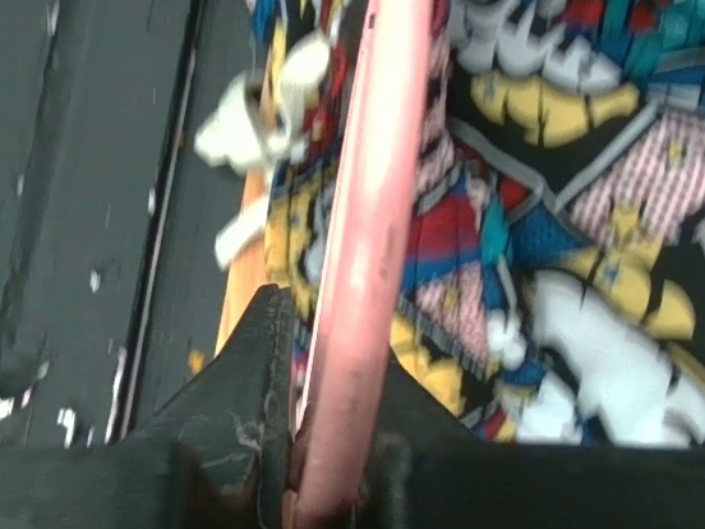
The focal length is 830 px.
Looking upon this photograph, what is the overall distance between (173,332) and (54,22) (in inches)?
6.05

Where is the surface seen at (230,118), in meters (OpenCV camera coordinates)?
(-0.056, -0.067, 0.374)

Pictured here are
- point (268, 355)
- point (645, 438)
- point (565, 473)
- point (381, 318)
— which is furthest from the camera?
point (645, 438)

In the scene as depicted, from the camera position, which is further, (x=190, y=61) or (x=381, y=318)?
(x=190, y=61)

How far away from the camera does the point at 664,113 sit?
0.323 metres

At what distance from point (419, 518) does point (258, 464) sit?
44 millimetres

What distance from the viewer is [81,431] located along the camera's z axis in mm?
372

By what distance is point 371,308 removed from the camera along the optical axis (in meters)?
0.076

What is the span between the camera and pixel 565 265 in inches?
12.87

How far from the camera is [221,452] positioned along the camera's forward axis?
0.264 feet

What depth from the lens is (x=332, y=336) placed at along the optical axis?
0.077 m

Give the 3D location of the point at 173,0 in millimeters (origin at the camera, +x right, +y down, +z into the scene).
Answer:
(-83, -122, 373)

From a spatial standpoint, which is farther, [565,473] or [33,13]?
[33,13]

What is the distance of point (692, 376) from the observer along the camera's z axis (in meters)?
0.318

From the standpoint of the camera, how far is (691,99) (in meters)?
0.330

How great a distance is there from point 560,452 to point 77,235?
1.188 feet

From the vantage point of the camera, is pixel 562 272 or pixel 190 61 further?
pixel 190 61

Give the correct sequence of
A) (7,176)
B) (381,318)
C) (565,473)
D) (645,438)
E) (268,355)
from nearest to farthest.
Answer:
(565,473) → (381,318) → (268,355) → (645,438) → (7,176)

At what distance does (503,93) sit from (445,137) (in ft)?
0.101

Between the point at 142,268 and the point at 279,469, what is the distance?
0.309 m

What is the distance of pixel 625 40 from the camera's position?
0.342 metres

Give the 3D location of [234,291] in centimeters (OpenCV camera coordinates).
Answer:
(-5.3, 1.2, 36.9)

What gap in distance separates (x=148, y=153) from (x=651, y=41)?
22.3 centimetres
